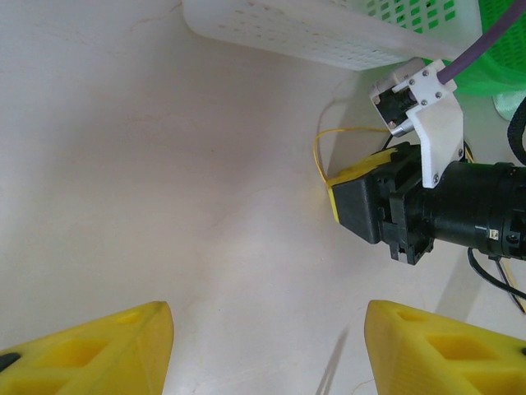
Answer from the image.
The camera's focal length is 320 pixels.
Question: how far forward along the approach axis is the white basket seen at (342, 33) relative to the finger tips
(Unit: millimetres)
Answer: 153mm

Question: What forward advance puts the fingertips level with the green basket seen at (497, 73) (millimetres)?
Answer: 250mm

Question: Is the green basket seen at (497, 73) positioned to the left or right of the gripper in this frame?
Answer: right

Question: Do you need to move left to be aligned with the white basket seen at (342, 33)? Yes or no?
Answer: no

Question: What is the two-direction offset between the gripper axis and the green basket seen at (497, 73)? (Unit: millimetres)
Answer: right 214mm; up 46mm

